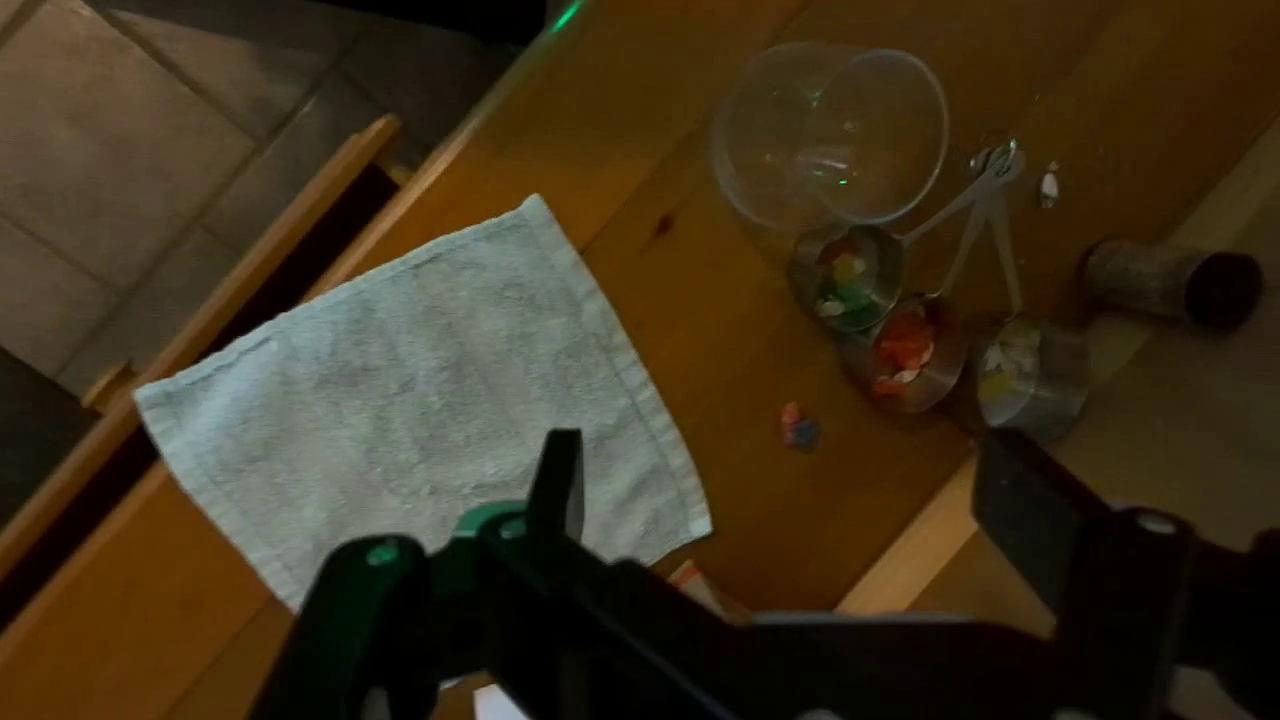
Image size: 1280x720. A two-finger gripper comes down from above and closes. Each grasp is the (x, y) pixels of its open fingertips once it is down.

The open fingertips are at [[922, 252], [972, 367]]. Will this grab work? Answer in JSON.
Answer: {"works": true}

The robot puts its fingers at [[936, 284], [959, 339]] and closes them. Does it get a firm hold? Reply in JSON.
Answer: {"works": false, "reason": "too_narrow"}

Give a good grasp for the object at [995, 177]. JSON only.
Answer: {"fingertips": [[959, 299], [999, 357]]}

